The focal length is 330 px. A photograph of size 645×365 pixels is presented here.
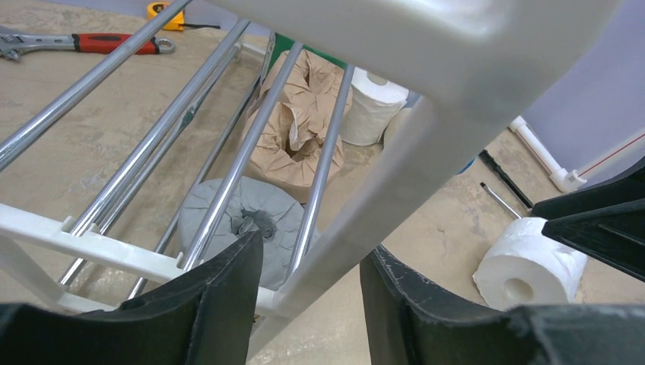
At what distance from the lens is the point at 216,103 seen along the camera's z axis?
50.4 cm

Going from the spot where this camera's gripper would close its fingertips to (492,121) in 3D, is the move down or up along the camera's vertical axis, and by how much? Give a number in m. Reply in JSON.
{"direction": "up", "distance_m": 0.036}

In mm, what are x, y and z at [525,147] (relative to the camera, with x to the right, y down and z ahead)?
(454, -83, 745)

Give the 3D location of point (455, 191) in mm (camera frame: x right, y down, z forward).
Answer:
(227, 13, 579)

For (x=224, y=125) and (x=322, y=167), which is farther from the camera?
(x=224, y=125)

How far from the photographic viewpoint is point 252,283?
125 mm

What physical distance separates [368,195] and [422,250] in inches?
16.72

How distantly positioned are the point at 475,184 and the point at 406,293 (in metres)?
0.590

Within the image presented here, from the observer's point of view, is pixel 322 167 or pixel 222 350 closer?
pixel 222 350

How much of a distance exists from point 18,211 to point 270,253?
14.2 cm

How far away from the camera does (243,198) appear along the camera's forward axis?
26.5 centimetres

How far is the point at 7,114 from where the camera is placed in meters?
0.383

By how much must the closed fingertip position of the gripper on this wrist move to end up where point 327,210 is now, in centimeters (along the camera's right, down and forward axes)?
(0.8, 1.2, 31.5)

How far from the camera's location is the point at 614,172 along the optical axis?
639 mm

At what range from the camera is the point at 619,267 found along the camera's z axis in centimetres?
24.1

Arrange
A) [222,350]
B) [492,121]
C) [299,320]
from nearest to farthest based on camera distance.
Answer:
[492,121]
[222,350]
[299,320]

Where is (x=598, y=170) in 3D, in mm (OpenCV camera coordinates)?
(531, -26, 634)

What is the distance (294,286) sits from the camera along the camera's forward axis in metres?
0.150

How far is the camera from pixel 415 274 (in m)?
0.095

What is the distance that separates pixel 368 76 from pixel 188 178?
305 millimetres

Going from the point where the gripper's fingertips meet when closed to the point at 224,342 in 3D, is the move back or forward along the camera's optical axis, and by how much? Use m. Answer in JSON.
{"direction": "back", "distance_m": 0.058}

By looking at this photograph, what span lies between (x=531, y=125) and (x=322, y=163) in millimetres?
861

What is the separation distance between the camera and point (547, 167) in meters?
0.708

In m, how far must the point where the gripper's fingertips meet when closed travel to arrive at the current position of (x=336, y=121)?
0.155

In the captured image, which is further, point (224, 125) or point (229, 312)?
point (224, 125)

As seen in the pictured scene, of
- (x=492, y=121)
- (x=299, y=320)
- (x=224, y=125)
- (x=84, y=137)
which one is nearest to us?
(x=492, y=121)

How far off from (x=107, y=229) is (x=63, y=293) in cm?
7.7
